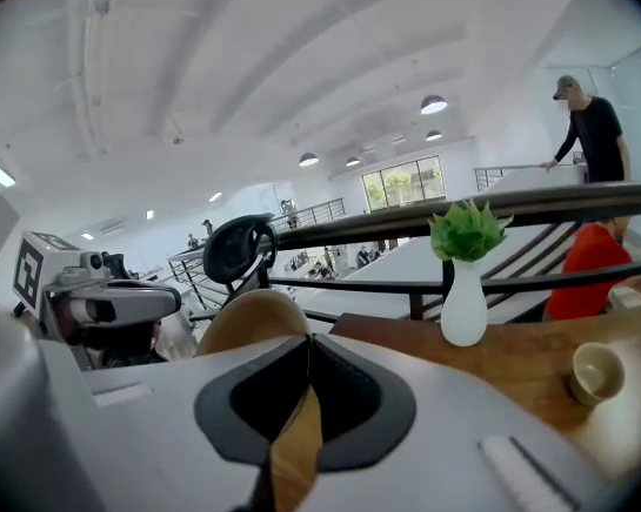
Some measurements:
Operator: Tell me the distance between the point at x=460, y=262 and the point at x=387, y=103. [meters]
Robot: Somewhere around 6.088 meters.
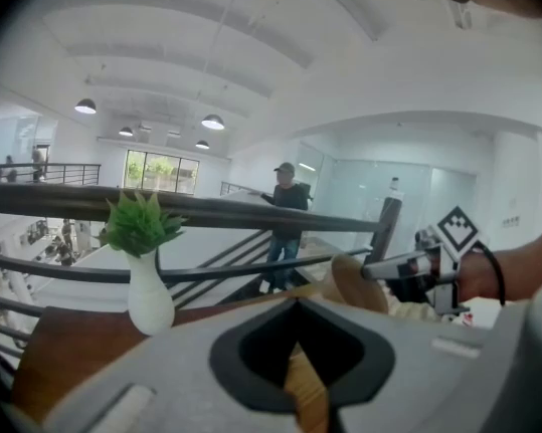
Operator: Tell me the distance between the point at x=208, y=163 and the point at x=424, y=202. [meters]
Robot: Somewhere around 7.436 meters.
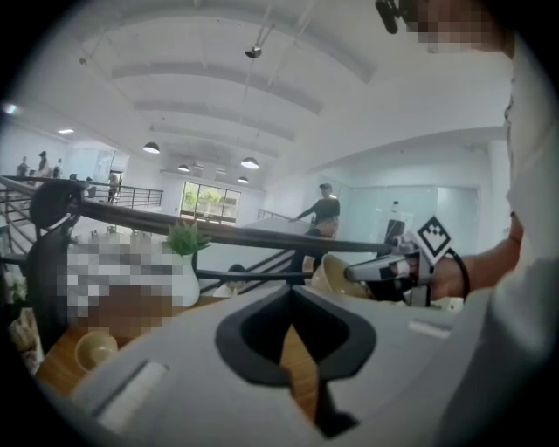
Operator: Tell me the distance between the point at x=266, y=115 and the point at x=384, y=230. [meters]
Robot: Somewhere around 4.591 meters.
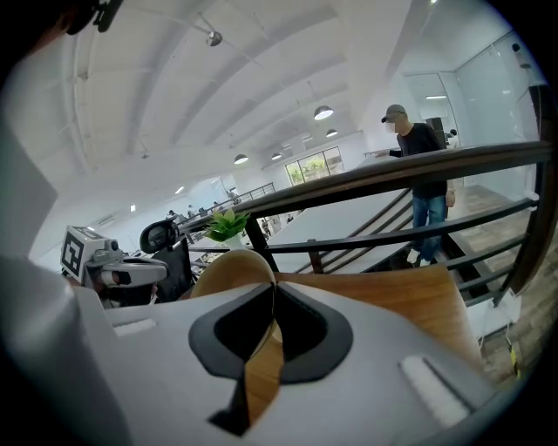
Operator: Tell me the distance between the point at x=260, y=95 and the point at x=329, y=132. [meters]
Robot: Somewhere around 3.467 meters.
